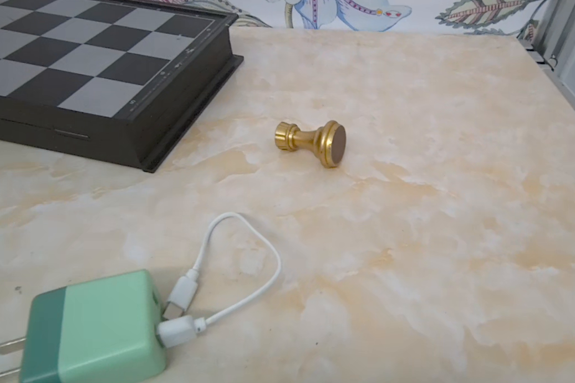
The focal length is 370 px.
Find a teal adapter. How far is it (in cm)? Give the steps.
Pixel: (96, 340)
Opposite edges: (114, 275), (157, 374)
Apparent span = √((157 - 114)² + (374 - 275)²) = 108 px
Physical span ≈ 4.5 cm
Depth = focal length × physical span / apparent span = 370 × 4.5 / 108 = 15.4 cm
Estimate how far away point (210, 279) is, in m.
0.200
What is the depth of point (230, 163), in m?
0.259
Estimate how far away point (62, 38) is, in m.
0.282
